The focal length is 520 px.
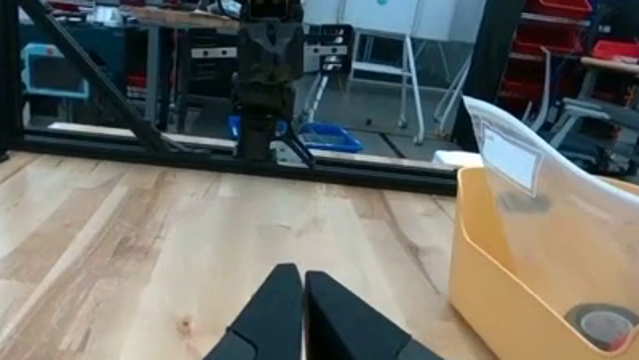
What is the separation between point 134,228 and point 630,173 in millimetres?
3962

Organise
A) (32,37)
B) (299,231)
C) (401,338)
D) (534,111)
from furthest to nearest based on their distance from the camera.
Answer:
(534,111)
(32,37)
(299,231)
(401,338)

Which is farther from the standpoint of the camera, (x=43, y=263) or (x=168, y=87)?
(x=168, y=87)

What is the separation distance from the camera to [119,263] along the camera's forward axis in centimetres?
45.5

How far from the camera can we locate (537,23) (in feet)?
14.162

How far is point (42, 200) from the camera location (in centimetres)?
55.5

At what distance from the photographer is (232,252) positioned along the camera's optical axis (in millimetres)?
512

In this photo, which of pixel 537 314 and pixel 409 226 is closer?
pixel 537 314

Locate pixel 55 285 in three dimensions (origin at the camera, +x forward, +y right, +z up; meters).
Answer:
(0.404, -0.221, -0.088)

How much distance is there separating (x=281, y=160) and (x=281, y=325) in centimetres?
69.7

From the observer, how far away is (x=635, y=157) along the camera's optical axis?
359.3 centimetres

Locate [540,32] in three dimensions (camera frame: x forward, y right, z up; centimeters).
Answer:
(432.6, 170.9, 114.6)

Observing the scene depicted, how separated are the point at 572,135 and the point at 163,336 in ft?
11.588

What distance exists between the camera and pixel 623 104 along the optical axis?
12.626ft

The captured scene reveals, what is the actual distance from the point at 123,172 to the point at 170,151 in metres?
0.077

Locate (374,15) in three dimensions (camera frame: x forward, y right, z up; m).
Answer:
(4.785, 0.472, 1.470)

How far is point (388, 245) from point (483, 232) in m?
0.149

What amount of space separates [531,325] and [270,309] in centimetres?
33.3

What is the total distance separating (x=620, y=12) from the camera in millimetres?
4145

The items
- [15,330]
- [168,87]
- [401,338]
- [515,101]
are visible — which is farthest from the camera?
[515,101]

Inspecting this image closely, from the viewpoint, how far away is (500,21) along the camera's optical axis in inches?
172.45

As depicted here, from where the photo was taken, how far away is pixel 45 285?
0.402m

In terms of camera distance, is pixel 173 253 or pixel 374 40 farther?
pixel 374 40
